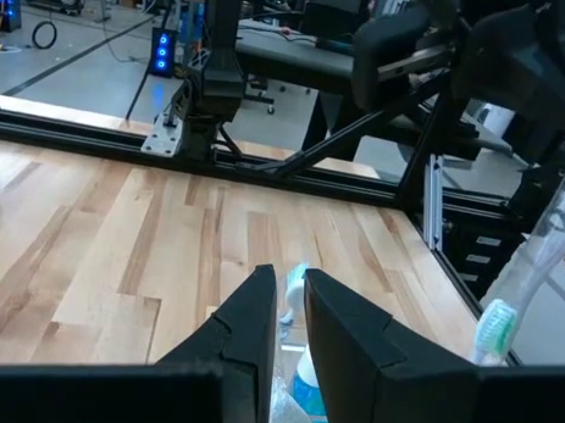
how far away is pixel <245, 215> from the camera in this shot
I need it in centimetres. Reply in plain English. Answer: In camera coordinates, pixel <245, 215> has a depth of 55.1 cm.
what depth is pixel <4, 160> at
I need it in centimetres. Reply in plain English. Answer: The distance between the lens and pixel <4, 160> is 51.1 cm.
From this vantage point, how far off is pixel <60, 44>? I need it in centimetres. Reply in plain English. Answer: The picture puts pixel <60, 44> at a depth of 409.0 cm.
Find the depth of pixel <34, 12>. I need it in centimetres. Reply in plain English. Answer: The estimated depth of pixel <34, 12> from the camera is 483.9 cm.
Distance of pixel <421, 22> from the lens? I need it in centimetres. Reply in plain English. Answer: From the lens, pixel <421, 22> is about 22.4 cm away.
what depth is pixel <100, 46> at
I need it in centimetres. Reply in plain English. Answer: By my estimate, pixel <100, 46> is 441.2 cm from the camera.
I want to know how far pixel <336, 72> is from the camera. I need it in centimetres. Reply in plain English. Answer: The scene depth at pixel <336, 72> is 92.8 cm.
